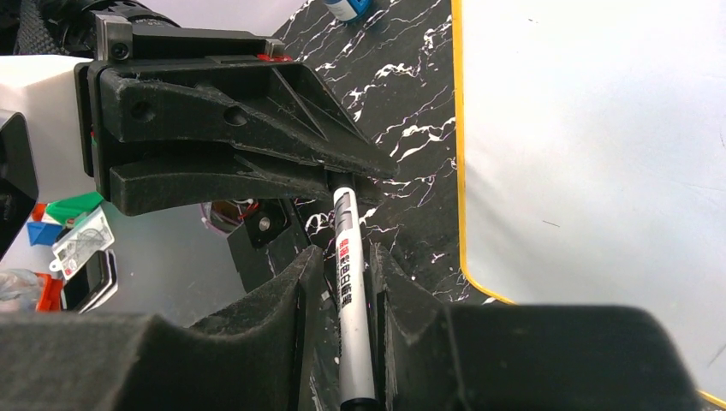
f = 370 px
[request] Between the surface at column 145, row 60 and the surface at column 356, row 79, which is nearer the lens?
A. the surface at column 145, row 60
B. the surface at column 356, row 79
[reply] A. the surface at column 145, row 60
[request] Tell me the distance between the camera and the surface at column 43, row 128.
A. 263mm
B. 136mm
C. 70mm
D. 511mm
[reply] B. 136mm
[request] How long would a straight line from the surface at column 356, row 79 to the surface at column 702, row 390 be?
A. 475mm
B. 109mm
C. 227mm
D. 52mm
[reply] A. 475mm
